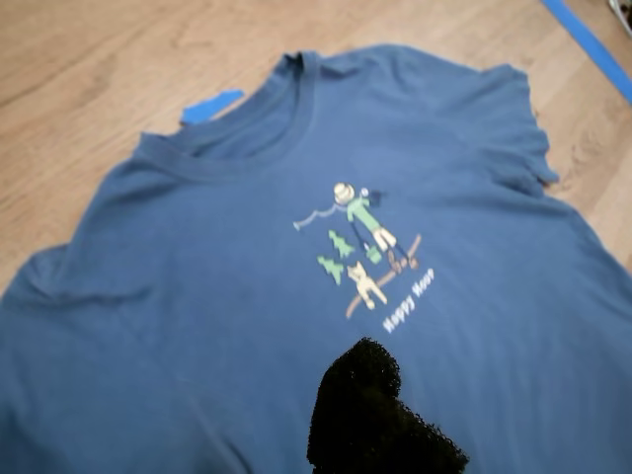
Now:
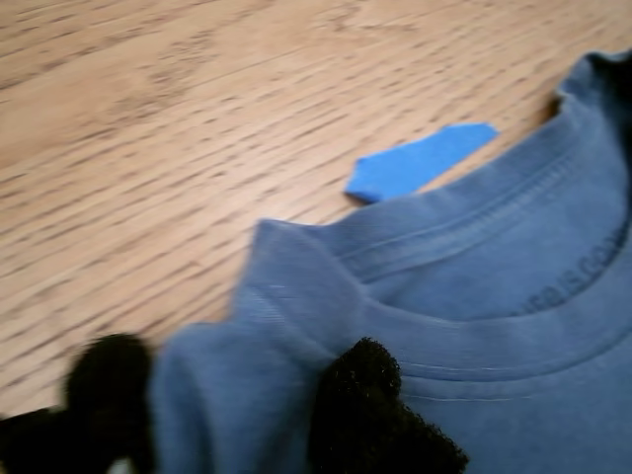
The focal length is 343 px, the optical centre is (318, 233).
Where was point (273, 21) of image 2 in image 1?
[142, 47]
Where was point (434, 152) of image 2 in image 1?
[217, 102]
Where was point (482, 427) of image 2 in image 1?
[227, 191]
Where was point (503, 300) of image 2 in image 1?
[239, 154]
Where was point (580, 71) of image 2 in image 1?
[281, 63]
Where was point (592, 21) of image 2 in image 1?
[309, 27]
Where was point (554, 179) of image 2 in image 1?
[265, 110]
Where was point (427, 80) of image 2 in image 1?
[216, 70]
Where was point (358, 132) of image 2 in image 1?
[184, 96]
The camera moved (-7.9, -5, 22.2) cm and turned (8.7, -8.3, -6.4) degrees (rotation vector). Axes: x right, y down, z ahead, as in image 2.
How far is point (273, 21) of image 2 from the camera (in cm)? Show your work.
In image 1: (142, 47)
Lens distortion: small
Without the rotation = (142, 47) rotated by (-8.7, 8.3, 6.4) degrees = (226, 104)
Parallax in y = 104 − 21 = 83 px
Pixels from centre = 104 − 233 = -129 px
Depth = (focal length × move down − pixels from centre × move ahead) ÷ parallax = (343 × (-5) − (-129) × 22.2) ÷ 83 = (-1715 − (-2863.8)) ÷ 83 = 1148.8 ÷ 83 = 13.8 cm
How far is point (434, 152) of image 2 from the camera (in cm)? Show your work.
In image 1: (217, 102)
Lens distortion: small
Without the rotation = (217, 102) rotated by (-8.7, 8.3, 6.4) degrees = (284, 155)
Parallax in x = 284 − 434 = -150 px
Pixels from centre = 284 − 318 = -34 px
Depth = (focal length × move right − pixels from centre × move ahead) ÷ parallax = (343 × (-7.9) − (-34) × 22.2) ÷ (-150) = (-2709.7 − (-754.8)) ÷ (-150) = -1954.9 ÷ (-150) = 13.0 cm
